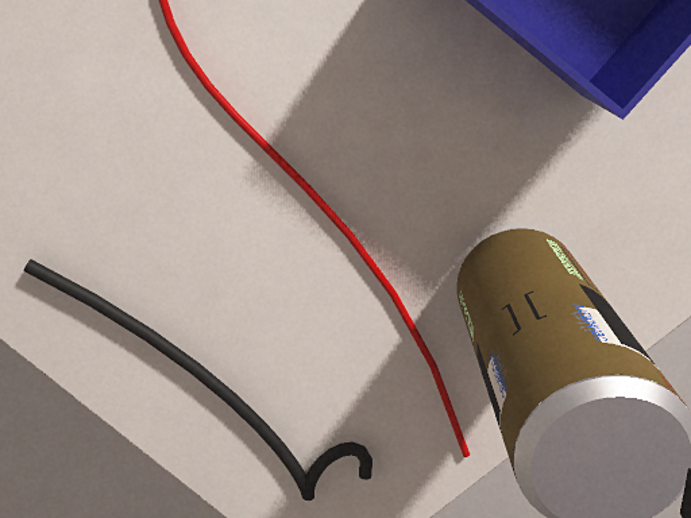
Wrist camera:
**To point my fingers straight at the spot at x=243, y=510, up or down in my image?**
down

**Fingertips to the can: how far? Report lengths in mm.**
120 mm

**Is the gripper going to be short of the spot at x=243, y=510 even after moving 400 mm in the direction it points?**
no

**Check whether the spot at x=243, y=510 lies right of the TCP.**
no

